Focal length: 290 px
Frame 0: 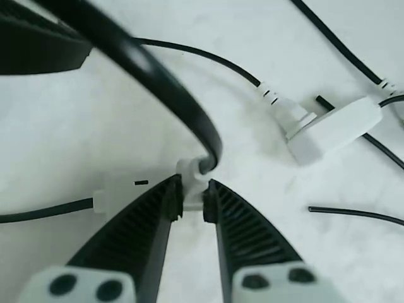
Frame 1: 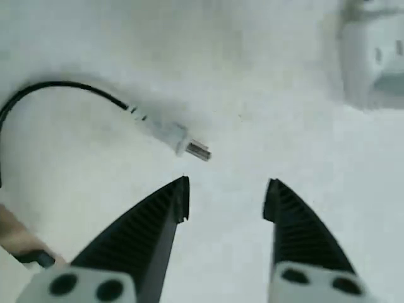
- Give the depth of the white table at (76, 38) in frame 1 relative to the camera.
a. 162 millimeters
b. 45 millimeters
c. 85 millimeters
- a.
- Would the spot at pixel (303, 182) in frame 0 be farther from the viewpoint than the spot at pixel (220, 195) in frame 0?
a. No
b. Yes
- b.
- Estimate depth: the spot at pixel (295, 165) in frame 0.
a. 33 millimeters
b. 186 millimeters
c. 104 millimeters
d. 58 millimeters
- b.
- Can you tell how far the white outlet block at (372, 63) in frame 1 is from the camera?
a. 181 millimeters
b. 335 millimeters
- a.
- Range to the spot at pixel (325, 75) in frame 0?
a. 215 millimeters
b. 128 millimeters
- a.
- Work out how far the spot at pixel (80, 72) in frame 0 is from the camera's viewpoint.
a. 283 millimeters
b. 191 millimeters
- b.
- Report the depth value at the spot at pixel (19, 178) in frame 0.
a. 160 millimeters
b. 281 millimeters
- a.
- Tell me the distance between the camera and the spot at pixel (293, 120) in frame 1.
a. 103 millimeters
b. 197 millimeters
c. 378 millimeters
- b.
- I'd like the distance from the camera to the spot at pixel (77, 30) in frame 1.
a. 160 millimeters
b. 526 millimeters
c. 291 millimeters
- a.
